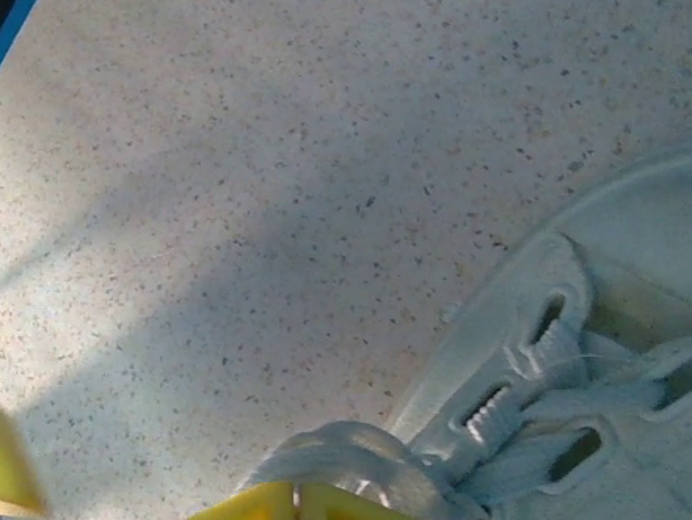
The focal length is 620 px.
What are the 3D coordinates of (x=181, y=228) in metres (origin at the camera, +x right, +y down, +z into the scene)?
(-0.092, -0.018, 0.339)

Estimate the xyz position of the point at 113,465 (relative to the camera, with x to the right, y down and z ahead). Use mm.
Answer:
(-127, 113, 322)

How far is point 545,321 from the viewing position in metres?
0.180

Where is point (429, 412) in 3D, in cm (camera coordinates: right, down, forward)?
(2.5, 4.7, 19.0)

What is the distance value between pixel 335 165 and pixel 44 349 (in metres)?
0.231

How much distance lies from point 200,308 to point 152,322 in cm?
3.6

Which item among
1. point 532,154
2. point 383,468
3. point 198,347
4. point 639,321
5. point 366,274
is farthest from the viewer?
point 198,347

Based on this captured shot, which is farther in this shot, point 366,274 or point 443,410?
point 366,274

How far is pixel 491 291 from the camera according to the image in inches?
7.77

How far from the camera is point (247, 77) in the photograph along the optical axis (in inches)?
13.40

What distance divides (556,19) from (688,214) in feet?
0.396

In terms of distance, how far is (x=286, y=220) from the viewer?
11.85 inches

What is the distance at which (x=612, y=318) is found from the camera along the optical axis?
170mm

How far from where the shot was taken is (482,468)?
0.157 m

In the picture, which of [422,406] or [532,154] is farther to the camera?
[532,154]

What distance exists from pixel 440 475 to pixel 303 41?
24.4cm

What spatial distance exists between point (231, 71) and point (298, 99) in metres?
0.057

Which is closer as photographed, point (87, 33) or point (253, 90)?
point (253, 90)

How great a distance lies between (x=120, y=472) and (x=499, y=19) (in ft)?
0.950

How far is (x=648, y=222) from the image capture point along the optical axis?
0.171 metres

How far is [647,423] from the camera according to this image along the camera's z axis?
155 millimetres

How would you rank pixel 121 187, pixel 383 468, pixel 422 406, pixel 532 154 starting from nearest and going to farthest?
pixel 383 468 < pixel 422 406 < pixel 532 154 < pixel 121 187

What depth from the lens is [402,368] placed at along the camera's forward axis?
251 mm
